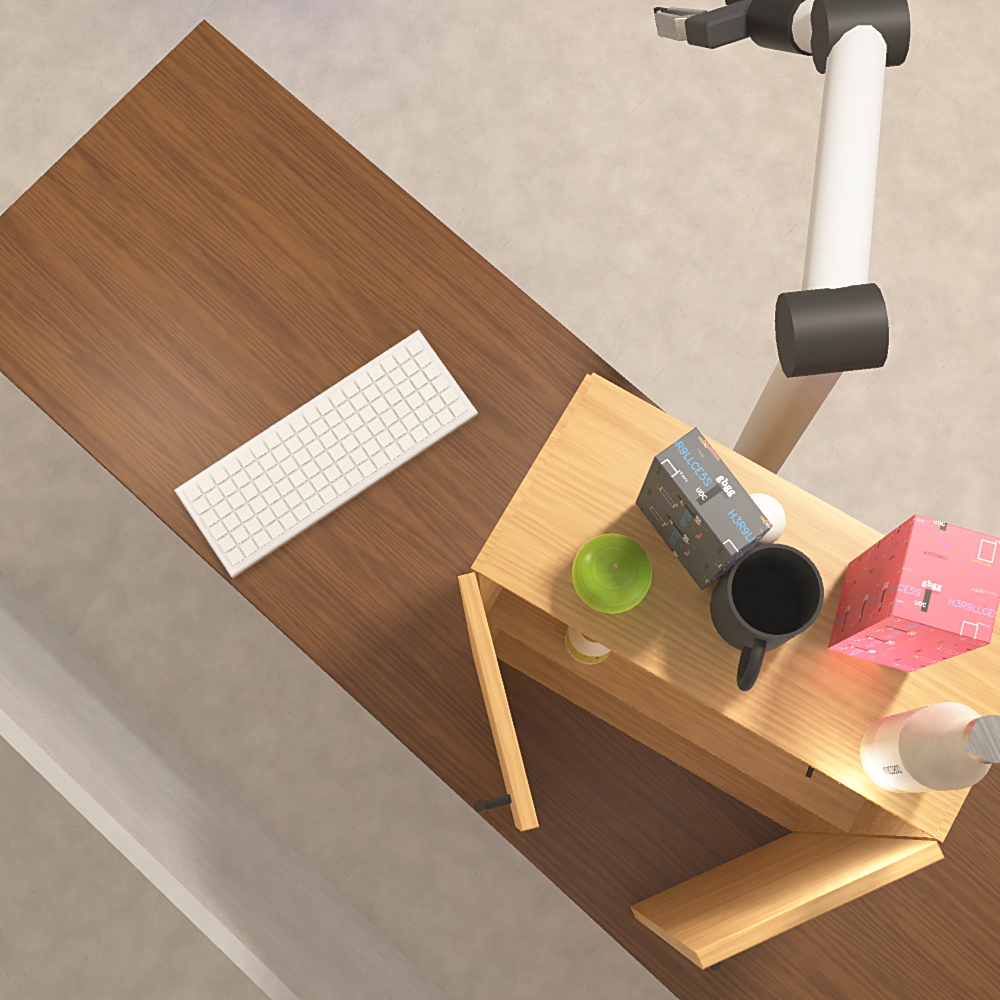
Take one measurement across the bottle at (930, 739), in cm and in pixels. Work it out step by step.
Actual size ≈ 5.8 cm
Edges: (928, 705), (933, 791)
Size in pixels = √((933 - 928)² + (791 - 705)²) = 86 px
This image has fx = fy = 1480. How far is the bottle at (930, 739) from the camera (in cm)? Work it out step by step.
Distance from the camera = focal length · actual size / size in pixels = 1480 · 5.8 / 86 = 99.8 cm
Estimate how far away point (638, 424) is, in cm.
121.1
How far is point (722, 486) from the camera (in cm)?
103.7
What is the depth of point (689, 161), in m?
2.833
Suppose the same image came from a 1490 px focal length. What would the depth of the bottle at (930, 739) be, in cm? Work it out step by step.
Distance from the camera = focal length · actual size / size in pixels = 1490 · 5.8 / 86 = 100.5 cm
